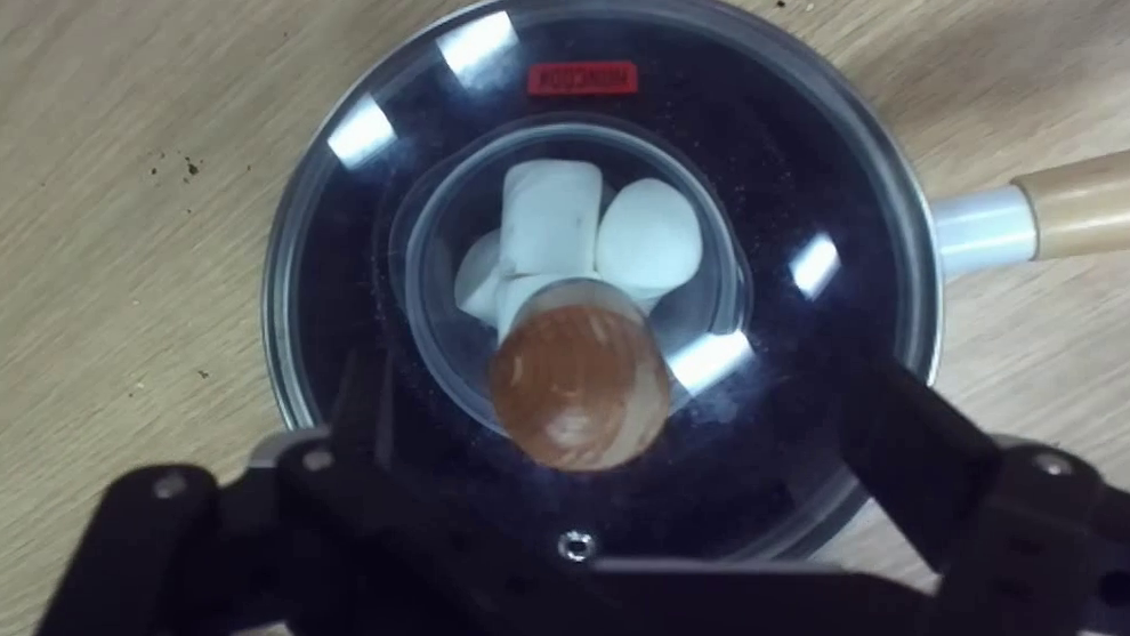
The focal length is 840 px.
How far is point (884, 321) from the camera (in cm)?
19.5
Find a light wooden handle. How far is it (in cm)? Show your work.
Pixel: (1116, 204)
Edges: (1103, 156), (1122, 248)
Size in the image = sqrt((1122 - 1103)**2 + (248 - 156)**2) = 94 px
Real size ~ 2.2 cm
Depth = focal length * real size / size in the image = 840 * 2.2 / 94 = 19.7 cm
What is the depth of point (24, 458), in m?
0.345
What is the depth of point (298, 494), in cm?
10.8
